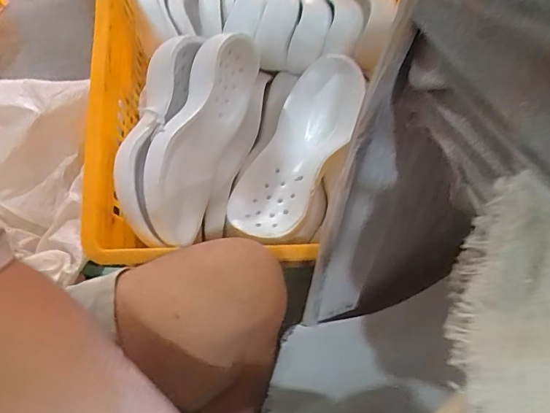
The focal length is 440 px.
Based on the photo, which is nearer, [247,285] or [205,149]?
[247,285]

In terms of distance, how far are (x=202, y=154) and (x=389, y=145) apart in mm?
452

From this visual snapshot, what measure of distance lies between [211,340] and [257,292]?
0.053m

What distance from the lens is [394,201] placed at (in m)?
0.286

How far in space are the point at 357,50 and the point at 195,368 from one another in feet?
1.858

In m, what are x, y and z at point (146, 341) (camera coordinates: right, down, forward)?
(-0.103, 0.108, 0.350)

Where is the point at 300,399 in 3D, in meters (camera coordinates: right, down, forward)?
(0.026, 0.194, 0.440)

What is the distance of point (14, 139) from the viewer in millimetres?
1020

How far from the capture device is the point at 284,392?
0.419m

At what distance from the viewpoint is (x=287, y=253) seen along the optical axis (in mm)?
533

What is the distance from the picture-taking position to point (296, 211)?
603 mm

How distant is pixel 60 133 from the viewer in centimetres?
104.9

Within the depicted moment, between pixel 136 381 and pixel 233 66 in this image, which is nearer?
pixel 136 381

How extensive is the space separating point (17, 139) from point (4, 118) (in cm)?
5.8

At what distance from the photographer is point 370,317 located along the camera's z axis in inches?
14.46

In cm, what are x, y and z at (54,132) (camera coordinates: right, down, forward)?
(-52.7, -17.7, 104.2)

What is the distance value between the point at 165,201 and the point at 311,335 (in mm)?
303

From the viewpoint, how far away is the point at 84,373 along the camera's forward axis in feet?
0.849

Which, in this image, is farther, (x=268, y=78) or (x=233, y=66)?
(x=268, y=78)

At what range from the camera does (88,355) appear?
26.6 cm

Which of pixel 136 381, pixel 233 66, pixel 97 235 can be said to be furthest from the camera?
pixel 233 66

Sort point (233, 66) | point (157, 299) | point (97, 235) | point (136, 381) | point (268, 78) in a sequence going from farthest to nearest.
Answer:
point (268, 78) → point (233, 66) → point (97, 235) → point (157, 299) → point (136, 381)

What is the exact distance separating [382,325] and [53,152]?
0.935 metres
